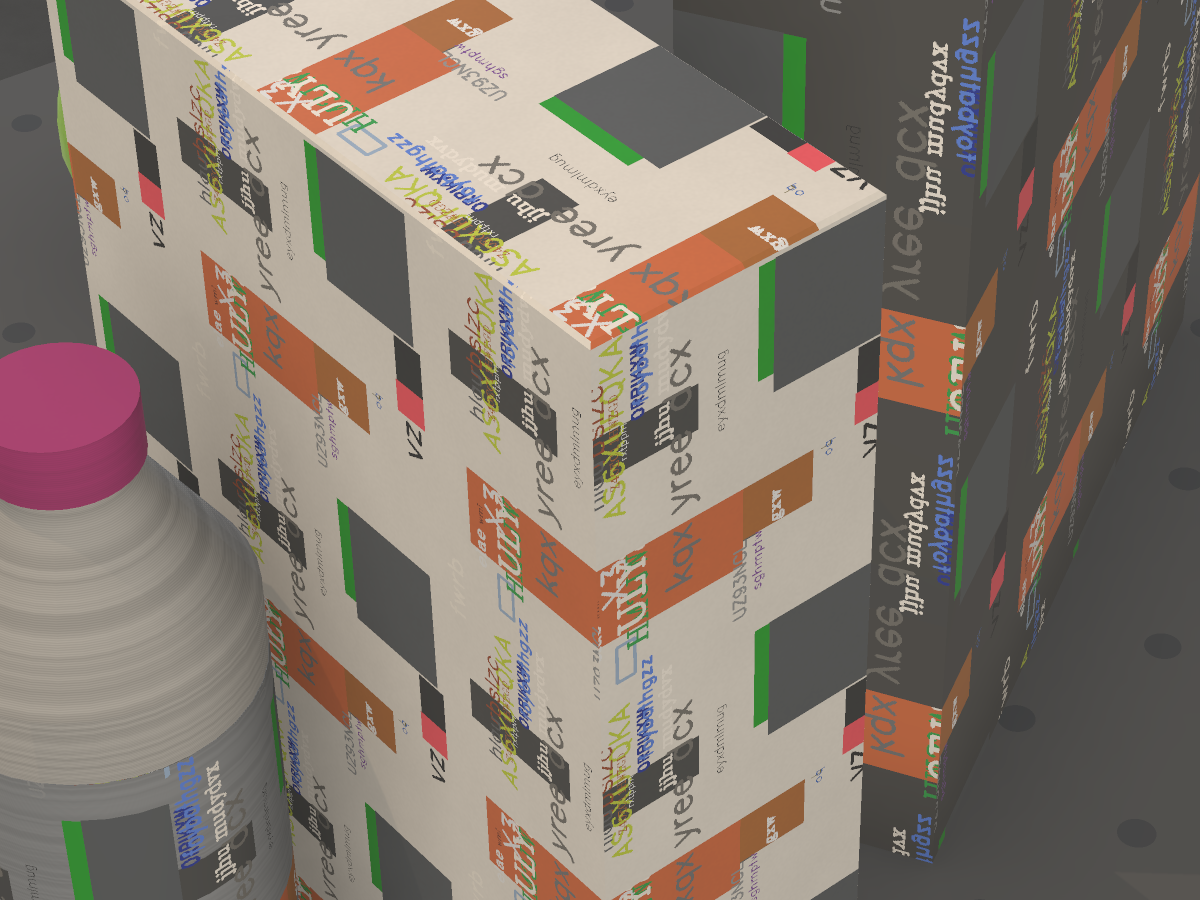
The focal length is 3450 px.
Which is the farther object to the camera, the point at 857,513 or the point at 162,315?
the point at 162,315

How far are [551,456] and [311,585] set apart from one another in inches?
4.30

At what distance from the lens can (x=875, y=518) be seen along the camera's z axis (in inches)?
26.16

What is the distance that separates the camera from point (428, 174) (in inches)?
21.64

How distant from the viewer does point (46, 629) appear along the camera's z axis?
601mm

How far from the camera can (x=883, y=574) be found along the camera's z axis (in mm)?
673

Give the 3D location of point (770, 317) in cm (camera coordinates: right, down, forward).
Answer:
(2.7, -2.1, 54.1)

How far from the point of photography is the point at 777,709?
599 mm

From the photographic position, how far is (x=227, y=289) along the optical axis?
610mm

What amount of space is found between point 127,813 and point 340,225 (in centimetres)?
12.3

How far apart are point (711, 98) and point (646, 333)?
59 millimetres

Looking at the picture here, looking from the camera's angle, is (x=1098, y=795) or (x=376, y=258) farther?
(x=1098, y=795)

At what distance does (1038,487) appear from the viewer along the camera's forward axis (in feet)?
2.39

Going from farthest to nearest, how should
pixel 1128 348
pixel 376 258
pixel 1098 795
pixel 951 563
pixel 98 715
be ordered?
pixel 1128 348, pixel 1098 795, pixel 951 563, pixel 98 715, pixel 376 258

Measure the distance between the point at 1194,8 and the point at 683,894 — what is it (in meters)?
0.26

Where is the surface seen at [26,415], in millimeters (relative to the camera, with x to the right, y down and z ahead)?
(-98, -6, 593)

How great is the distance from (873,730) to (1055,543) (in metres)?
0.09

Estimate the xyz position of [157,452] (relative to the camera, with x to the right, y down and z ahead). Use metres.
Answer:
(-0.086, 0.000, 0.668)

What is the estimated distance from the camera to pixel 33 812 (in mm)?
619

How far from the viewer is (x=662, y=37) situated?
957mm

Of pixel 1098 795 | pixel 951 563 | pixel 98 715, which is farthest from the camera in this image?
pixel 1098 795

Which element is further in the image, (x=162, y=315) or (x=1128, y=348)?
(x=1128, y=348)

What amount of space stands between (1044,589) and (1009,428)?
0.09 meters
